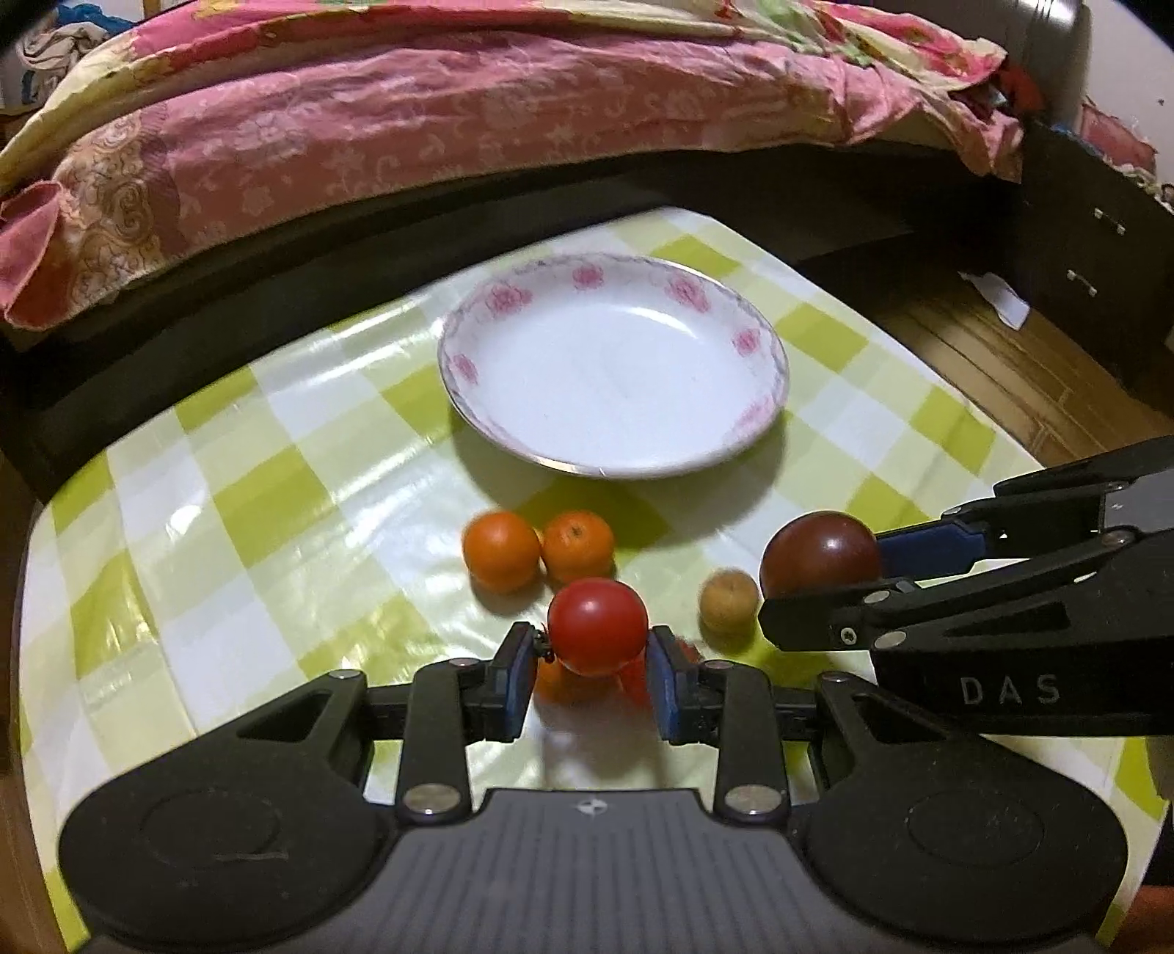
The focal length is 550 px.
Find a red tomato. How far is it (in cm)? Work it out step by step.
Location: (596, 621)
Opposite edges: (547, 627), (648, 627)
Span in pixels = 648 - 547 = 101 px
Real span ≈ 2.8 cm
Distance = focal length × real span / span in pixels = 550 × 2.8 / 101 = 15.2 cm
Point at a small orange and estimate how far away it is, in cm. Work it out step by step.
Location: (499, 544)
Opposite edges: (489, 513), (514, 589)
Span in pixels = √((514 - 489)² + (589 - 513)²) = 80 px
Real span ≈ 3.2 cm
Distance = focal length × real span / span in pixels = 550 × 3.2 / 80 = 22.0 cm
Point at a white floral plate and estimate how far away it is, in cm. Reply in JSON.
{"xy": [596, 365], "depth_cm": 30.0}
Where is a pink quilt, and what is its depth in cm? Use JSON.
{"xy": [266, 120], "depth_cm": 22.0}
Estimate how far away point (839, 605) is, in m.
0.136
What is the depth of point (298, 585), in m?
0.216
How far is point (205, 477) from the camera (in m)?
0.243
